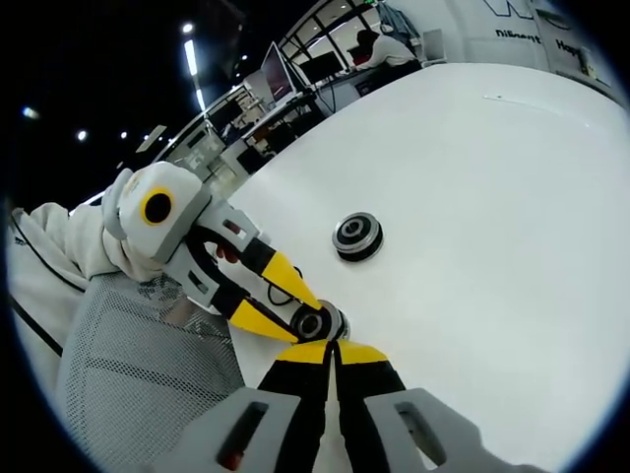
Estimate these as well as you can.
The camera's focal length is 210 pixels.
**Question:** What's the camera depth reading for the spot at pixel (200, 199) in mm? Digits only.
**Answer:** 127

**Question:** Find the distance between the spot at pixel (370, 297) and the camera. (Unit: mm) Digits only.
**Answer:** 148

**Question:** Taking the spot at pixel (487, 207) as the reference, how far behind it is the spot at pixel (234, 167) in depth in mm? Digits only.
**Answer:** 3287

